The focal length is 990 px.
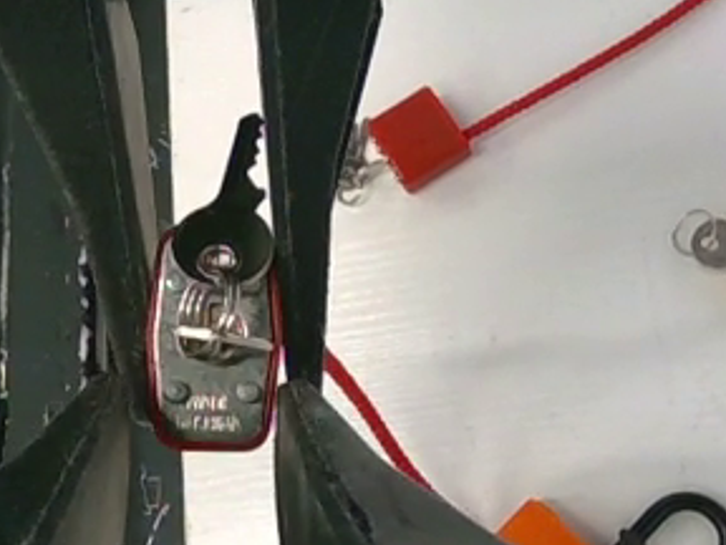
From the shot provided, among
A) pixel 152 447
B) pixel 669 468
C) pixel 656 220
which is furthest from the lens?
pixel 152 447

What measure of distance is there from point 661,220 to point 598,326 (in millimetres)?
48

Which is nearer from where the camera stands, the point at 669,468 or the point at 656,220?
the point at 669,468

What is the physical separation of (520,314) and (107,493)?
11.94 inches

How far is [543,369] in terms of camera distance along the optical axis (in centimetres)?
39.2

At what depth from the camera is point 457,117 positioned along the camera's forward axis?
0.430m

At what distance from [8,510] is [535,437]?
0.313 metres

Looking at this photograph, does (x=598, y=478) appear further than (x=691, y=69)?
No

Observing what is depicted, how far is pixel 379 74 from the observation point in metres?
0.444

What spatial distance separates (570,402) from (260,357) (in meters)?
0.264

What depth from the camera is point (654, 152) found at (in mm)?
408

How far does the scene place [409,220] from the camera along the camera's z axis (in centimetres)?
42.0

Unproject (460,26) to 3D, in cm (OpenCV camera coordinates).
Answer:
(4.1, -10.7, 44.2)

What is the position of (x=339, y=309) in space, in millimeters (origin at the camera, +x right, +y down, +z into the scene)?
(-11, 15, 415)

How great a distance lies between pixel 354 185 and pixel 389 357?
0.076 m

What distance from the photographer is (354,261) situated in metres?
0.420

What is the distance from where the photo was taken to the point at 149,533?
417 millimetres

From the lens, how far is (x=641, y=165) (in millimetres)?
407

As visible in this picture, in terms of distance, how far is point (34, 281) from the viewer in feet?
1.480

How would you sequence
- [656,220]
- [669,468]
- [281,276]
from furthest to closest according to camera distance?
[656,220]
[669,468]
[281,276]

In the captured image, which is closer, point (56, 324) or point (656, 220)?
point (656, 220)

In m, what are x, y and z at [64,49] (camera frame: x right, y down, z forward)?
(-0.039, -0.029, 0.124)

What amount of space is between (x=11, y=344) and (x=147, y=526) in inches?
4.20
